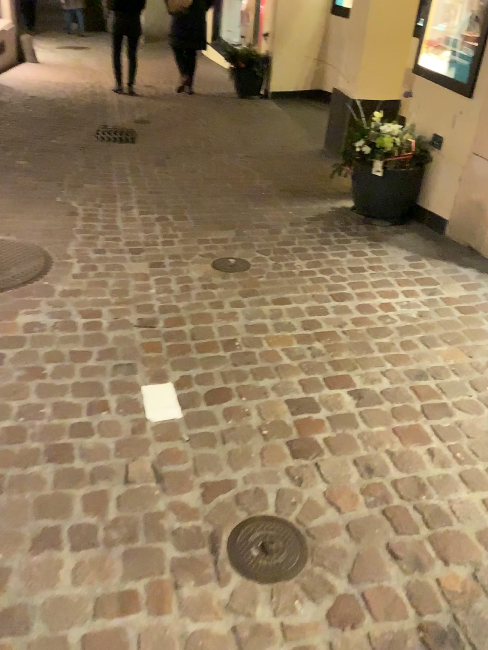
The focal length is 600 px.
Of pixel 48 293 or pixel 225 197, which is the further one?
pixel 225 197

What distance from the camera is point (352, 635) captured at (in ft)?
4.27

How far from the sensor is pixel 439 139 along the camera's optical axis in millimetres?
3513

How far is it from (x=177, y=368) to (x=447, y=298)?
1.38 meters

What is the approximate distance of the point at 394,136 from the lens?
3.61 metres

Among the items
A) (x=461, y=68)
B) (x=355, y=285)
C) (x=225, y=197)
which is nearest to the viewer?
(x=355, y=285)

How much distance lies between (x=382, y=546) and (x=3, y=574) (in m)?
0.93

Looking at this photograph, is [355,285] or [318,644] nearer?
[318,644]

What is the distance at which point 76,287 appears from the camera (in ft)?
9.10

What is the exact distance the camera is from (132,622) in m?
1.31

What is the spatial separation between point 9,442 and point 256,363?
0.92m

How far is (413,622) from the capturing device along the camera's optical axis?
134 cm

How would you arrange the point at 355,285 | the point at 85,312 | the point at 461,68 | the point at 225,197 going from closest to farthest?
the point at 85,312 → the point at 355,285 → the point at 461,68 → the point at 225,197

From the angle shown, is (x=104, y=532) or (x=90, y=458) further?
(x=90, y=458)

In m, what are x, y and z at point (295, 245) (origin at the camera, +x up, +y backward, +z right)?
(0.45, -3.39, 0.29)

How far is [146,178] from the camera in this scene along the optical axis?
4453 millimetres

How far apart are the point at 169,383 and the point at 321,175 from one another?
3.14 meters

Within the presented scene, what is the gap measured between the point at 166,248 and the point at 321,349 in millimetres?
1283

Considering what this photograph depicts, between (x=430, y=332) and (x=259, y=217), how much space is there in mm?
1632

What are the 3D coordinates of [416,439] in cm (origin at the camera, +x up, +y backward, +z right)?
(-36, -190, 55)

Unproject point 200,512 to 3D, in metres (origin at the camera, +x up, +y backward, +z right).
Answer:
(-0.51, -1.62, -0.12)

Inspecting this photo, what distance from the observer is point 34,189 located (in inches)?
158

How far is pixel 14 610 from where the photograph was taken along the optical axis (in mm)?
1315
